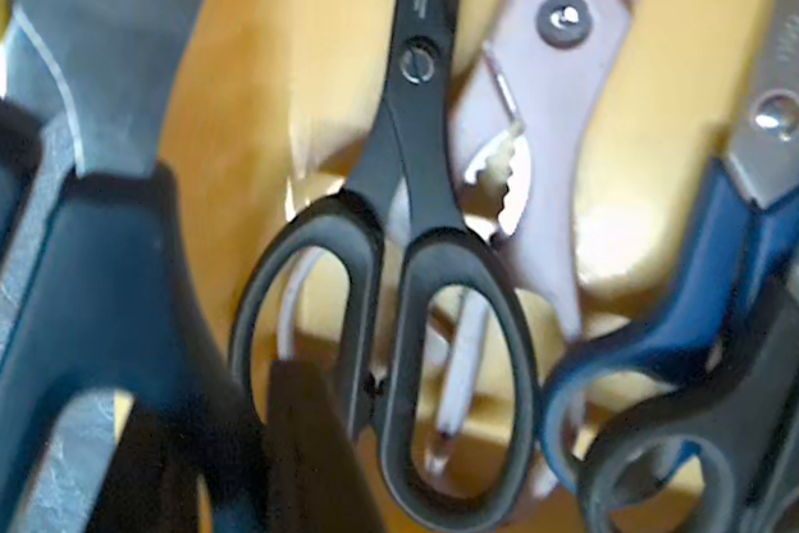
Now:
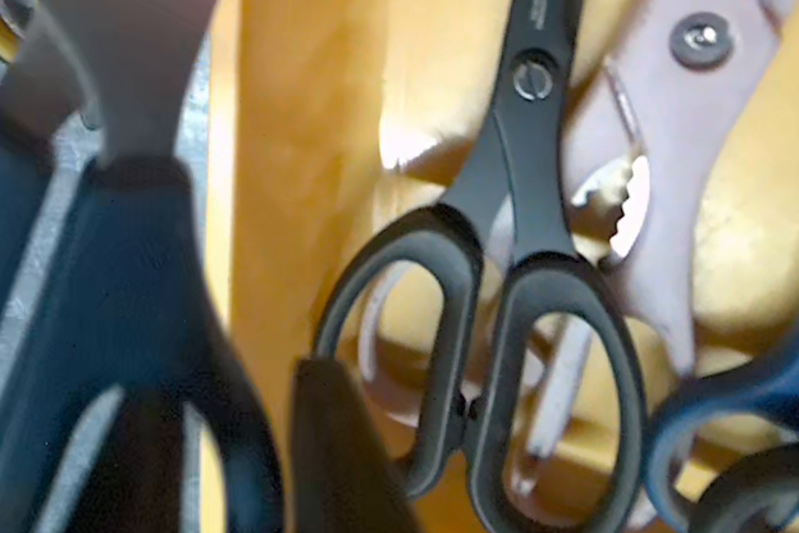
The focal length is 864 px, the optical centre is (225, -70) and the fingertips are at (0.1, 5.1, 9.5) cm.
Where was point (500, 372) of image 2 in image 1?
[402, 347]
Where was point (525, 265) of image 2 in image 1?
[421, 242]
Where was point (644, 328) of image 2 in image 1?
[535, 299]
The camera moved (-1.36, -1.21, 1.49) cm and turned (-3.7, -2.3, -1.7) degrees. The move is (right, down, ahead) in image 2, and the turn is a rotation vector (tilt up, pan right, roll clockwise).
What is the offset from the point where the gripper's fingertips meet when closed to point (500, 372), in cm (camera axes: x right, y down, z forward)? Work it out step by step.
In image 1: (402, 347)
Lens distortion: small
Without the rotation = (402, 347) rotated by (3.7, 2.3, 1.7) degrees = (421, 289)
Disparity in y = 289 − 372 = -83 px
Pixels from centre = 289 − (-70) = 359 px
Depth = (focal length × move down − pixels from centre × move ahead) / disparity = (864 × (-1.21) − 359 × 1.49) / (-83) = (-1045.44 − 534.91) / (-83) = -1580.35 / (-83) = 19.0 cm
Right of the camera ≈ 6.1 cm
Down from the camera ≈ 9.1 cm
Offset = (right, down, depth) − fingertips = (6.1, 9.1, 19.0) − (0.1, 5.1, 9.5) = (6.0, 4.0, 9.5) cm
Would closing now pinch that exact spot? no
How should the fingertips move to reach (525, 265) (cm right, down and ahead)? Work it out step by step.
In image 1: (421, 242)
Lens distortion: small
Without the rotation = (421, 242) rotated by (3.7, 2.3, 1.7) degrees = (445, 189)
Disparity in x = 445 − 525 = -80 px
Pixels from centre = 445 − 225 = 220 px
Depth = (focal length × move right − pixels from centre × move ahead) / disparity = (864 × (-1.36) − 220 × 1.49) / (-80) = (-1175.04 − 327.8) / (-80) = -1502.84 / (-80) = 18.8 cm
Right of the camera ≈ 6.6 cm
Down from the camera ≈ 6.9 cm
Offset = (right, down, depth) − fingertips = (6.6, 6.9, 18.8) − (0.1, 5.1, 9.5) = (6.5, 1.8, 9.3) cm
Would closing now pinch that exact spot? no
